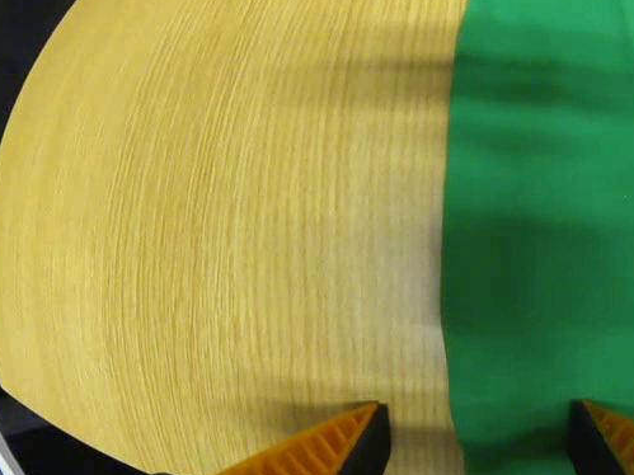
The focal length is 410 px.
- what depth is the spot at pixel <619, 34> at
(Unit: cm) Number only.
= 11.8
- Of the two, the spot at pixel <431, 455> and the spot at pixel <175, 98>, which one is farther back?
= spot at pixel <175, 98>
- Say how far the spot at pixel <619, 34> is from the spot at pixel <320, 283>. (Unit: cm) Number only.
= 17.4
